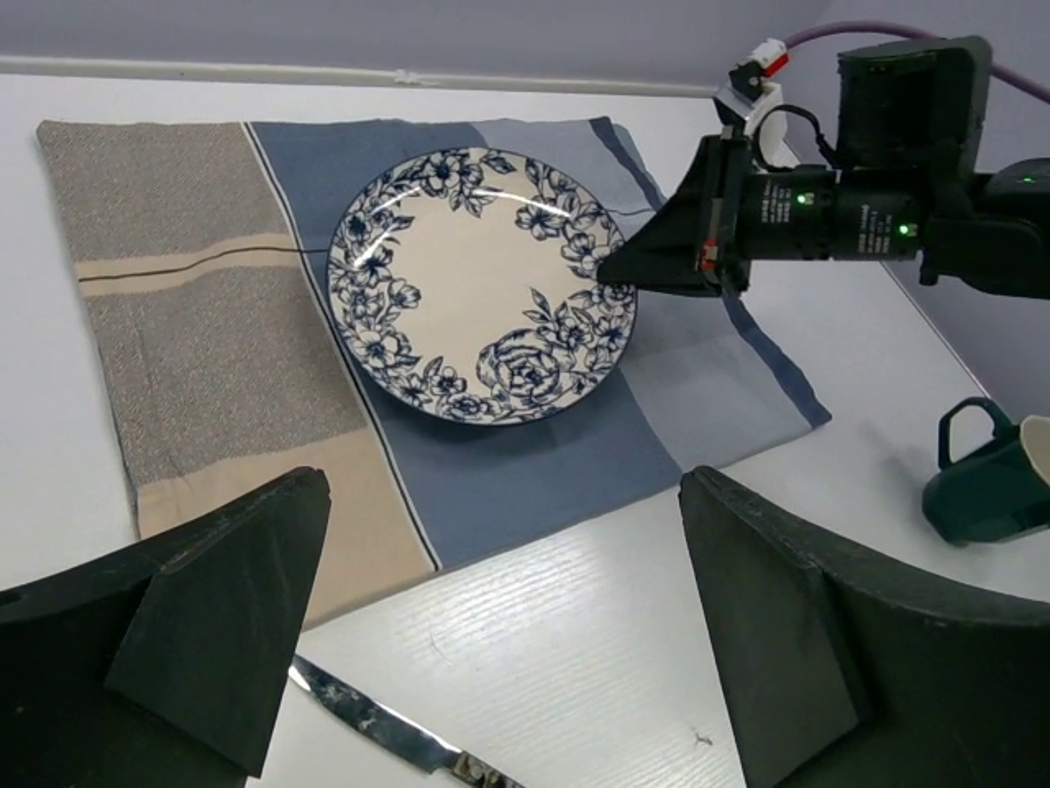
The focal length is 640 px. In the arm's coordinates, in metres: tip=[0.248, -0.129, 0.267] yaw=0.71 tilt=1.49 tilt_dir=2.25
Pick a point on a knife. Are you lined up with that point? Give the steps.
Knife: pixel (369, 718)
Where the gripper would land if lowered vertically: (371, 683)
Offset right in the picture ≈ 0.002 m
Offset up in the picture ≈ -0.018 m
Picture right, in the arm's axes = (cos(yaw), sin(yaw)) = (cos(0.71), sin(0.71)) = (0.758, 0.652)
Picture up, in the arm's axes = (-sin(yaw), cos(yaw)) = (-0.652, 0.758)
Move = offset right × picture right + offset up × picture up = 0.002 × (0.758, 0.652) + (-0.018) × (-0.652, 0.758) = (0.013, -0.012) m
Target = tip + move = (0.248, -0.129) + (0.013, -0.012) = (0.261, -0.141) m
Length of the move = √(0.013² + (-0.012)²) = 0.018 m
Lined up (within 0.02 m)? 0.018 < 0.02, so yes
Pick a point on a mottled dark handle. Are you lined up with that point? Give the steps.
Mottled dark handle: pixel (471, 764)
Where the gripper would land if lowered vertically: (371, 683)
Offset right in the picture ≈ 0.060 m
Offset up in the picture ≈ -0.038 m
Picture right, in the arm's axes = (cos(yaw), sin(yaw)) = (cos(0.71), sin(0.71)) = (0.758, 0.652)
Picture up, in the arm's axes = (-sin(yaw), cos(yaw)) = (-0.652, 0.758)
Move = offset right × picture right + offset up × picture up = 0.060 × (0.758, 0.652) + (-0.038) × (-0.652, 0.758) = (0.070, 0.010) m
Target = tip + move = (0.248, -0.129) + (0.070, 0.010) = (0.318, -0.119) m
Length of the move = √(0.070² + 0.010²) = 0.071 m
Lined up (within 0.02 m)? 0.071 ≥ 0.02, so no
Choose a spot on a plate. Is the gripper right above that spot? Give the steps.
Plate: pixel (471, 307)
Where the gripper would land if lowered vertically: (371, 683)
Offset right in the picture ≈ 0.033 m
Offset up in the picture ≈ 0.246 m
Picture right, in the arm's axes = (cos(yaw), sin(yaw)) = (cos(0.71), sin(0.71)) = (0.758, 0.652)
Picture up, in the arm's axes = (-sin(yaw), cos(yaw)) = (-0.652, 0.758)
Move = offset right × picture right + offset up × picture up = 0.033 × (0.758, 0.652) + 0.246 × (-0.652, 0.758) = (-0.135, 0.208) m
Target = tip + move = (0.248, -0.129) + (-0.135, 0.208) = (0.113, 0.079) m
Length of the move = √((-0.135)² + 0.208²) = 0.248 m
Lined up (within 0.02 m)? 0.248 ≥ 0.02, so no
